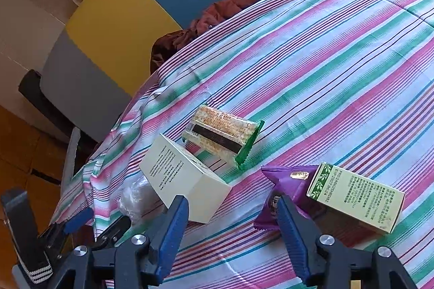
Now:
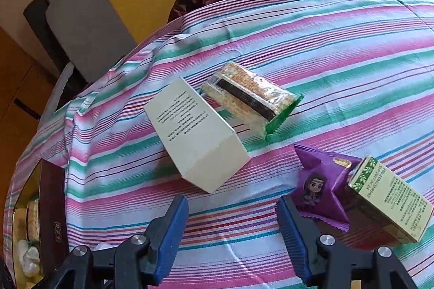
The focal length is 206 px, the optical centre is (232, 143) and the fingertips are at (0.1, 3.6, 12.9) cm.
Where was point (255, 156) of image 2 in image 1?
[235, 185]
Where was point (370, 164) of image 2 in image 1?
[325, 170]
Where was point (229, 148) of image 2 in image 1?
[206, 185]
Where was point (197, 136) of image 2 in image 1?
[178, 182]
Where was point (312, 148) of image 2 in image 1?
[278, 167]
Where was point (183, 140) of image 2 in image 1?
[169, 187]
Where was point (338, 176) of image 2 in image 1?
[297, 189]
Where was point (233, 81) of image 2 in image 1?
[205, 124]
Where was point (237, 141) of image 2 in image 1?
[211, 178]
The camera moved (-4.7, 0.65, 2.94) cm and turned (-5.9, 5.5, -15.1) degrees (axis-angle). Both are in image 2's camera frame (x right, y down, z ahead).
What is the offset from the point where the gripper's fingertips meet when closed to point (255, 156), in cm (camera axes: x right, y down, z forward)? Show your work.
Same point in image 1: (235, 185)
Lens distortion: small
Without the rotation = (235, 185) rotated by (5.9, -5.5, 15.1) degrees = (207, 160)
Shift in x = 207 - 255 = -48 px
Pixels from centre = 207 - 232 = -25 px
Depth = (focal length * move right - pixels from centre * move ahead) / shift = (206 * (-4.7) - (-25) * 2.94) / (-48) = (-968.2 - (-73.5)) / (-48) = -894.7 / (-48) = 18.6 cm
Right of the camera = (x - centre x) * depth / focal length = (255 - 232) * 18.6 / 206 = 2.1 cm
Down from the camera = (y - centre y) * depth / focal length = (156 - 143) * 18.6 / 206 = 1.2 cm
From the fingertips = (right, down, depth) - fingertips = (2.1, 1.2, 18.6) - (0.1, 3.6, 12.9) = (2.0, -2.4, 5.7) cm
Between the fingers? no
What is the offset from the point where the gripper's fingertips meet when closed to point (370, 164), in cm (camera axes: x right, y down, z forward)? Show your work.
Same point in image 1: (325, 170)
Lens distortion: too large to triangulate
Depth ~ 12.1 cm
Right of the camera ~ 9.7 cm
Down from the camera ~ 1.4 cm
From the fingertips = (right, down, depth) - fingertips = (9.7, 1.4, 12.1) - (0.1, 3.6, 12.9) = (9.6, -2.2, -0.8) cm
Between the fingers? no
